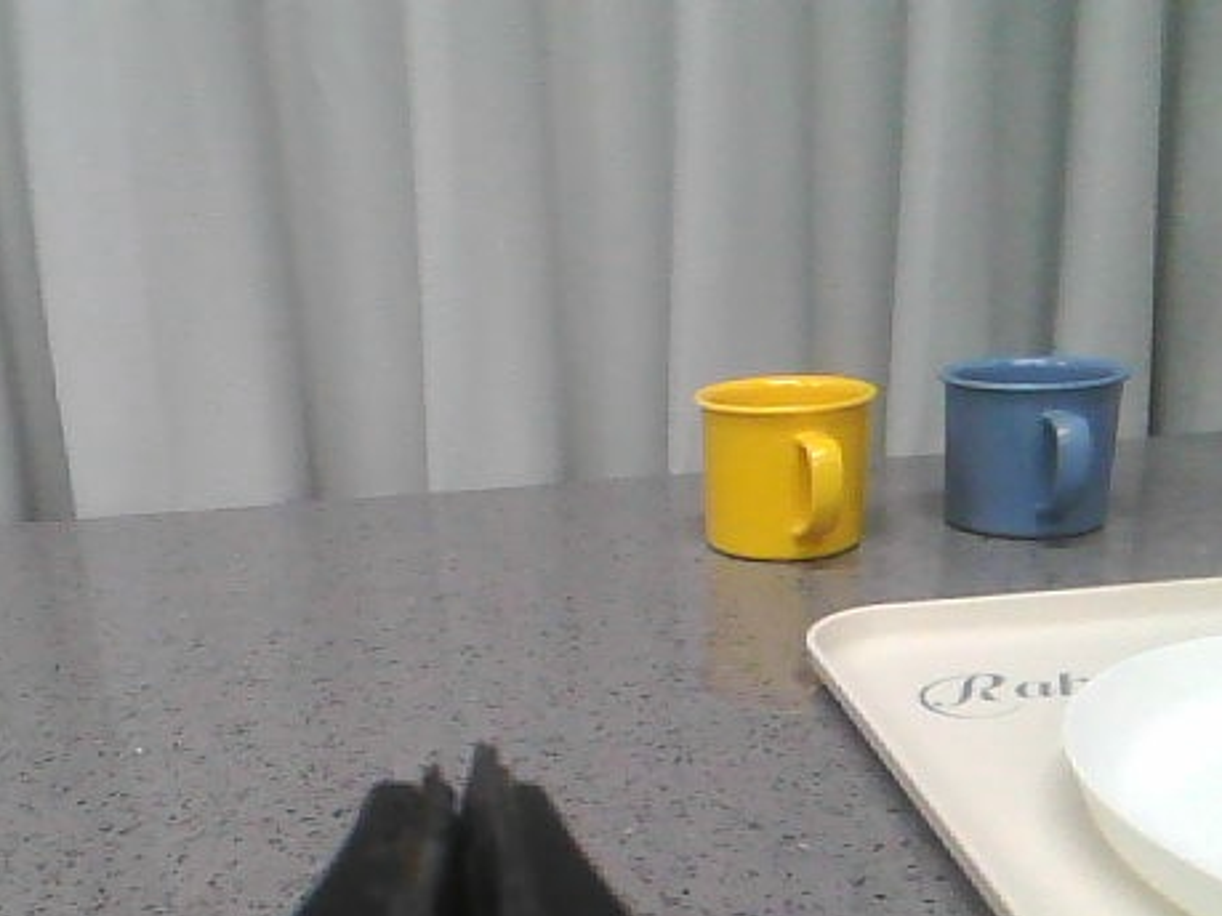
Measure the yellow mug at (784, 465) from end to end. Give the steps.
True span ~ 6.6 cm
Endpoints: (706, 465), (866, 465)
Span in pixels = 866 - 706 = 160 px
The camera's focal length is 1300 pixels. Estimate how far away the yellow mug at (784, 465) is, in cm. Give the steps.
Depth = focal length * true span / span in pixels = 1300 * 6.6 / 160 = 53.6 cm
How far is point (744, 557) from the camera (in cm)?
56.6
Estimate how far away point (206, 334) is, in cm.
69.5
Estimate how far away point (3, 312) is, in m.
0.701
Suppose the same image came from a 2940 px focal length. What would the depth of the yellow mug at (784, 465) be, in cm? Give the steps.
Depth = focal length * true span / span in pixels = 2940 * 6.6 / 160 = 121.3 cm
